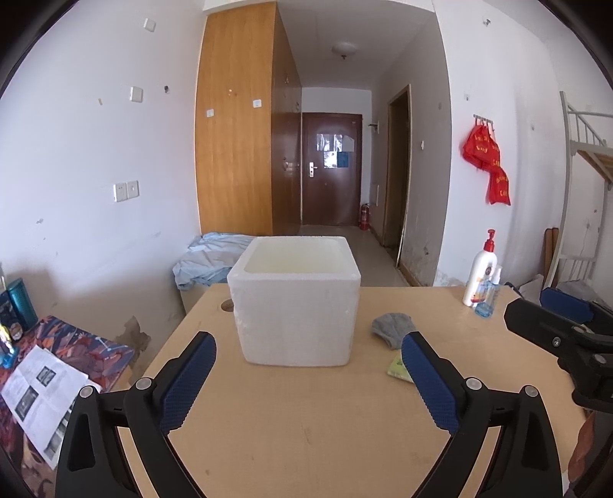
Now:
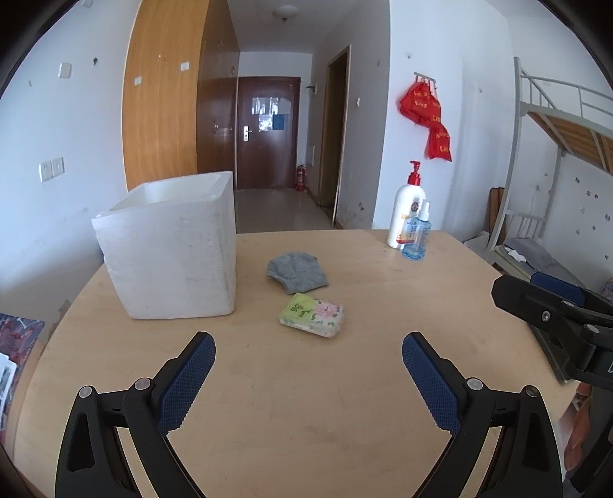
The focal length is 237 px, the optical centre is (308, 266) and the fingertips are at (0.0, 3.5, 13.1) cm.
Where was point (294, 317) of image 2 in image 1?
[400, 370]
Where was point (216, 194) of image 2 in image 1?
[355, 273]
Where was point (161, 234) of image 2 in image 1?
[304, 302]
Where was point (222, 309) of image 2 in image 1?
[340, 361]
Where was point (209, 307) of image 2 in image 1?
[330, 360]
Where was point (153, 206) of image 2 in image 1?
[298, 277]
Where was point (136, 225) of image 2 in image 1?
[280, 291]
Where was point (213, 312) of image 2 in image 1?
[332, 363]
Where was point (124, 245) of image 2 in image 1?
[262, 305]
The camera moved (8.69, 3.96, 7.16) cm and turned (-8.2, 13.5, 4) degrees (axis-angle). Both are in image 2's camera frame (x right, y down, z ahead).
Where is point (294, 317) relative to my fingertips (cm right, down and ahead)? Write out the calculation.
Same point in image 1: (400, 370)
Lens distortion: too large to triangulate
Depth ≈ 28.4 cm
Right of the camera = (x - centre x) * depth / focal length = (294 - 308) * 28.4 / 237 = -1.7 cm
Down from the camera = (y - centre y) * depth / focal length = (317 - 266) * 28.4 / 237 = 6.1 cm
Offset = (right, down, depth) - fingertips = (-1.7, 6.1, 28.4) - (0.0, 3.5, 13.1) = (-1.7, 2.6, 15.3) cm
Would the fingertips close on that exact spot? no
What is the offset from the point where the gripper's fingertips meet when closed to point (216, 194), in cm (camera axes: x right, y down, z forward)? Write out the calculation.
Same point in image 1: (355, 273)
Lens distortion: too large to triangulate
Depth ≈ 22.5 cm
Right of the camera ≈ -9.5 cm
Down from the camera ≈ -7.6 cm
Offset = (right, down, depth) - fingertips = (-9.5, -7.6, 22.5) - (0.0, 3.5, 13.1) = (-9.5, -11.1, 9.4) cm
Would the fingertips close on that exact spot? no
